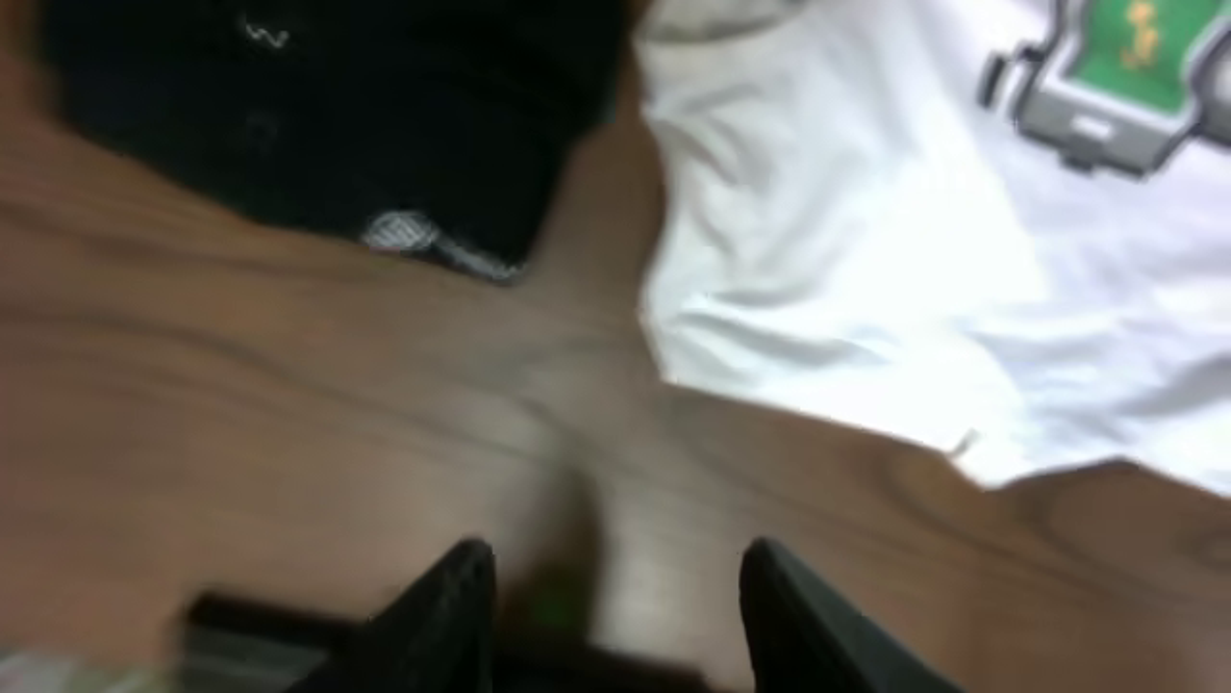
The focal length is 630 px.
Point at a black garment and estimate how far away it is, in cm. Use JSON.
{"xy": [374, 122], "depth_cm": 24.5}
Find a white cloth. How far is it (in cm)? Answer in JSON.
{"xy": [937, 291], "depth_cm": 31.2}
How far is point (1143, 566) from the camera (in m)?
0.350
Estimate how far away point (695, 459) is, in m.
0.336
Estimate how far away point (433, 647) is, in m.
0.065
